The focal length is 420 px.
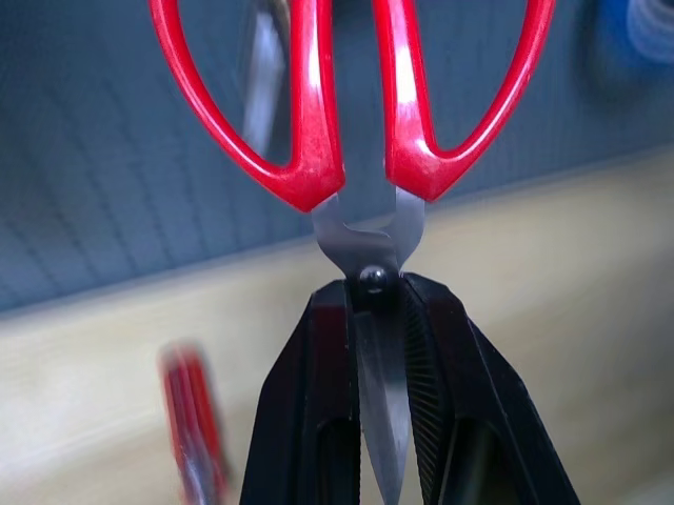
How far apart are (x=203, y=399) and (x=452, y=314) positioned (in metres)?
0.21

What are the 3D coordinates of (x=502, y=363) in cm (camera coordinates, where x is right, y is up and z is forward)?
(2.8, -1.8, 6.8)

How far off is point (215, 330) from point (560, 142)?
0.34 meters

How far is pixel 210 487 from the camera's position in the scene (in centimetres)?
21.3

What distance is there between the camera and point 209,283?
30.8 cm

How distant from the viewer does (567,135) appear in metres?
0.37

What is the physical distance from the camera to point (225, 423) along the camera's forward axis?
0.779 feet

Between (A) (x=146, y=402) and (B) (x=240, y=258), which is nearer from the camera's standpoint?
(A) (x=146, y=402)

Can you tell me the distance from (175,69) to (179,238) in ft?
0.78

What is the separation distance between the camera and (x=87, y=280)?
0.995 ft

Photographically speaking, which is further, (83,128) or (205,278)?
(205,278)

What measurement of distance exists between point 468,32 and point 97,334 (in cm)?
31.3

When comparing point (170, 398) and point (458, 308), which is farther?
point (170, 398)

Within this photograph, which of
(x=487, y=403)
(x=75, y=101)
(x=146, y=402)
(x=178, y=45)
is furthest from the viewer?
(x=146, y=402)

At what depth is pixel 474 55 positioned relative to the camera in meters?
0.28

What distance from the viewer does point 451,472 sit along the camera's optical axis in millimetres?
65

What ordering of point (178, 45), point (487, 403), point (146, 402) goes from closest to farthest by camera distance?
1. point (487, 403)
2. point (178, 45)
3. point (146, 402)

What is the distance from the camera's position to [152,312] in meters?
0.29

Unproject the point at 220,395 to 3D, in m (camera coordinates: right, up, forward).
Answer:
(-0.068, -0.084, 0.249)

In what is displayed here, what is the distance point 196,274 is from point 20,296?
0.398ft

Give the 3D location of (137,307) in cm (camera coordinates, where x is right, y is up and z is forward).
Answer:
(-13.8, -3.7, 29.0)

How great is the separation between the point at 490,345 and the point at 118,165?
246mm

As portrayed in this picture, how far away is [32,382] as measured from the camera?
0.823 feet
